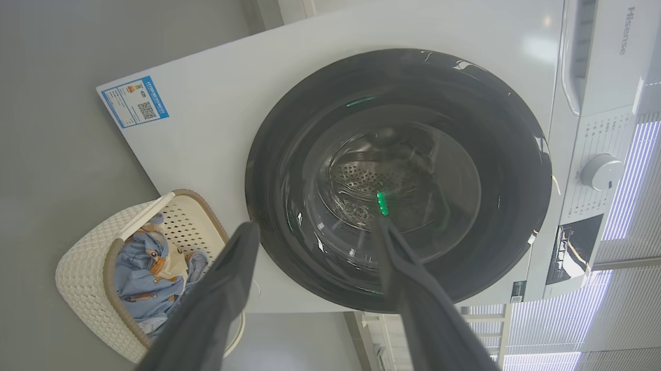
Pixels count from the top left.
Compute the depth of the surface at <538, 92> in camera coordinates. Answer in cm. Answer: 36.5
What distance separates the surface at <320, 67> from the camera in cm? Answer: 38.0
Looking at this photo, what's the depth of the door seen at <278, 164> in cm? Answer: 44.2
What's the camera's distance to the surface at <616, 270> in cm? Answer: 148.9
The surface at <76, 153> — depth in cm? Answer: 42.7
Is the surface at <522, 220> less than 26 cm from the camera? (yes/no) Answer: no
